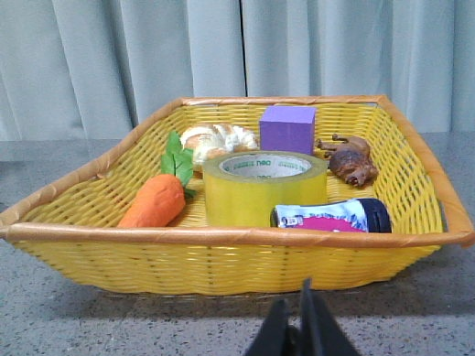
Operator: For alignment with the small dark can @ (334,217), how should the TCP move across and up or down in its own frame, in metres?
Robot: right by 0.026 metres and down by 0.041 metres
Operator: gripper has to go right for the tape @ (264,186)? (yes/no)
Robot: no
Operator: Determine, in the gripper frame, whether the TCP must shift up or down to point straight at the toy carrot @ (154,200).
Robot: down
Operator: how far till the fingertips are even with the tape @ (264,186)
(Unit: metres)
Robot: 0.239 metres
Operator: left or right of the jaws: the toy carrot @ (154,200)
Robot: left
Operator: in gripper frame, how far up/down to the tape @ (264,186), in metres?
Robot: down by 0.036 metres
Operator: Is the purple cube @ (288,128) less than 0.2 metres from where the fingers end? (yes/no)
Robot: no
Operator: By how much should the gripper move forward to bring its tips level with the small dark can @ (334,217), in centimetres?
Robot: 18.5 centimetres
